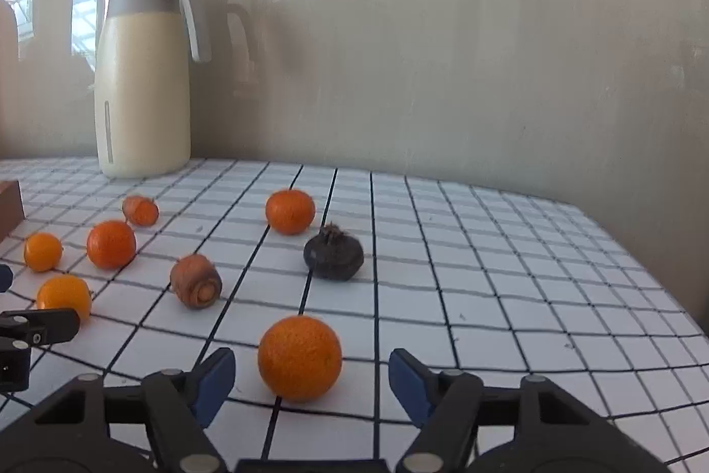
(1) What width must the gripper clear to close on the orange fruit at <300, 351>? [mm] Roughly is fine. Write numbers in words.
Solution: thirty-nine millimetres
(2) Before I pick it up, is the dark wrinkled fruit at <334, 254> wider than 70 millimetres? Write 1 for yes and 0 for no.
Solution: 0
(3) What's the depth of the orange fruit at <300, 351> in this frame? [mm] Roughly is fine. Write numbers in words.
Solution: one hundred sixty-six millimetres
